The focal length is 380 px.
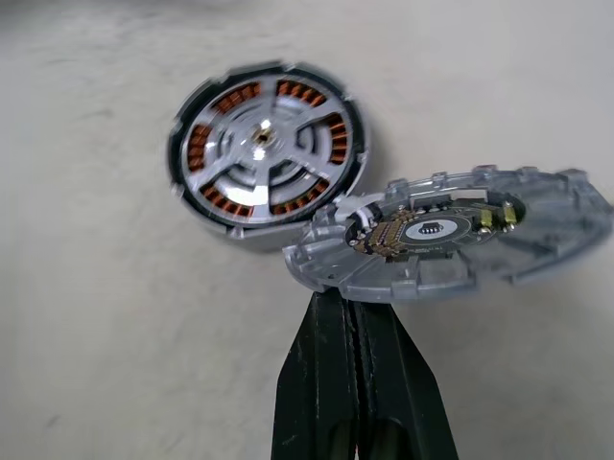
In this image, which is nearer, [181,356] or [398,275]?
[398,275]

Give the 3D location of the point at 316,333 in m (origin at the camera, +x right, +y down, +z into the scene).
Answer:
(0.003, 0.020, 0.073)

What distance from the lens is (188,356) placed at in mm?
149

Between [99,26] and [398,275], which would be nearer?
[398,275]

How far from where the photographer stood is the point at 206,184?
0.157 m

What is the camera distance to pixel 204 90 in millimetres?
171

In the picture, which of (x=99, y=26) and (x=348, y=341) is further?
(x=99, y=26)

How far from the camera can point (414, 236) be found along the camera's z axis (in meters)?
0.111

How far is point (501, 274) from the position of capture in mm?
72

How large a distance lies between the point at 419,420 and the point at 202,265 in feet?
0.398

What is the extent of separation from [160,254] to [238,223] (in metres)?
0.043

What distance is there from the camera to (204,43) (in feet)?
0.706

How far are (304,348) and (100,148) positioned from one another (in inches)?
6.91

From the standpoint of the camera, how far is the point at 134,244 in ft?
0.563

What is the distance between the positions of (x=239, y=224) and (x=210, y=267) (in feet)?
0.084

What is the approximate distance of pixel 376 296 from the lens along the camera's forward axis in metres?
0.074

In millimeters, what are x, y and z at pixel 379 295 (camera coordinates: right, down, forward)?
(15, 13, 74)
